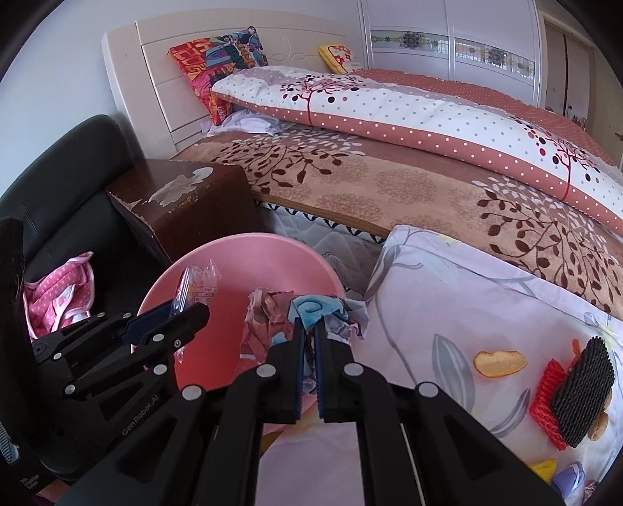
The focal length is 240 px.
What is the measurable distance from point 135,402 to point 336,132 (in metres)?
0.632

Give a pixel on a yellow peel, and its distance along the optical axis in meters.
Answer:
(498, 362), 0.153 meters

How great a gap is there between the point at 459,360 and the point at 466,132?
413mm

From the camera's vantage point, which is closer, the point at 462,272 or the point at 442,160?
the point at 462,272

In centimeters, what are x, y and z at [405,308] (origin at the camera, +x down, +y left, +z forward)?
(4.4, -9.5, 22.1)

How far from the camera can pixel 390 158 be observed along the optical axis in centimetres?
40.7

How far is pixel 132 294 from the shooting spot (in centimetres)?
45.2

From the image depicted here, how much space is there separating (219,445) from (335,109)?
22.59 inches

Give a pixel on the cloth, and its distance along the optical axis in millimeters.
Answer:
(447,295), 222 millimeters

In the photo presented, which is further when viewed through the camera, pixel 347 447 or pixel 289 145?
pixel 289 145

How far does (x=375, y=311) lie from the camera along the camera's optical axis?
0.222 m

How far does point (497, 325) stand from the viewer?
18.7cm

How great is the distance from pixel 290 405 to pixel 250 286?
264 mm

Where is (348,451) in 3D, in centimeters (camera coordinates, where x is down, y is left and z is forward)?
(14.3, -3.0, 14.0)

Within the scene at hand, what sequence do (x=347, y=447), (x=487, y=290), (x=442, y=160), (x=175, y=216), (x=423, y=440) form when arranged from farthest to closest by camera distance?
(x=442, y=160) > (x=175, y=216) > (x=487, y=290) > (x=347, y=447) > (x=423, y=440)

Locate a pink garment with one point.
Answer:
(58, 299)

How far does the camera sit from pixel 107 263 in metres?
0.508

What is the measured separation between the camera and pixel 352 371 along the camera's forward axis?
7.6cm

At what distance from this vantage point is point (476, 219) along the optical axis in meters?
0.283

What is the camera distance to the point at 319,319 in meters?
0.118
